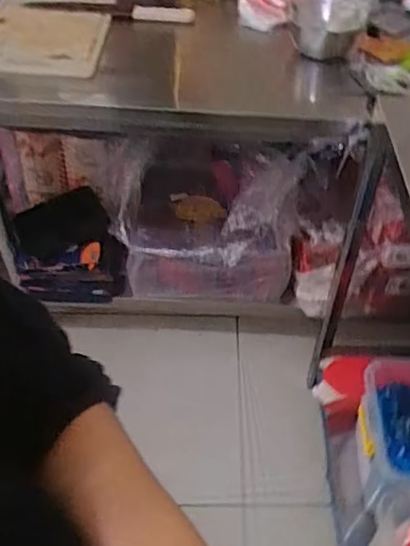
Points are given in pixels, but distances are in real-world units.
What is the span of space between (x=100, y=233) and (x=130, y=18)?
0.496 m

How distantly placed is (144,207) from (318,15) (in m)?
0.630

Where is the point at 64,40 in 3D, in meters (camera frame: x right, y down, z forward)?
(-0.288, -0.474, 1.297)

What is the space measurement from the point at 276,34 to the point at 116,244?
2.021 feet

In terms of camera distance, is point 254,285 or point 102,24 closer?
point 102,24

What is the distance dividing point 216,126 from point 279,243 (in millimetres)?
410

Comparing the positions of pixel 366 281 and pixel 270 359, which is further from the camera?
pixel 270 359

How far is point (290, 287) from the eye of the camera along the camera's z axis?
1.618 m

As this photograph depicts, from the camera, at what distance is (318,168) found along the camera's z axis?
154.0 cm

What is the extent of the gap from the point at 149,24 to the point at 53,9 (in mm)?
213

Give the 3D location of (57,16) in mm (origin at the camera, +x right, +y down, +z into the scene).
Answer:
(-316, -551, 1371)

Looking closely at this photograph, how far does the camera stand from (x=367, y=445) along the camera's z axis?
3.945 ft

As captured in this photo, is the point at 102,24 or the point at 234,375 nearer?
the point at 102,24

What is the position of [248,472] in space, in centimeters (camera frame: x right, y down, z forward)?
(11.5, 53.0, 154.2)

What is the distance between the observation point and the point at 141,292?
160.8cm

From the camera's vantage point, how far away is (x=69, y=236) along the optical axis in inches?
60.69

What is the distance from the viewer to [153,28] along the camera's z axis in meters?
1.442

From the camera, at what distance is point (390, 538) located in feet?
3.399

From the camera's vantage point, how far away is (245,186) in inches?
60.04

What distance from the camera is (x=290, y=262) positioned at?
1571 mm

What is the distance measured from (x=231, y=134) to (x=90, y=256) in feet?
1.748

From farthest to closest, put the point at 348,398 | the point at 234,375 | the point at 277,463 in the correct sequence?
the point at 234,375, the point at 277,463, the point at 348,398

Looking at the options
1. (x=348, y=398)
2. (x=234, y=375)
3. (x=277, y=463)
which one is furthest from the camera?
(x=234, y=375)
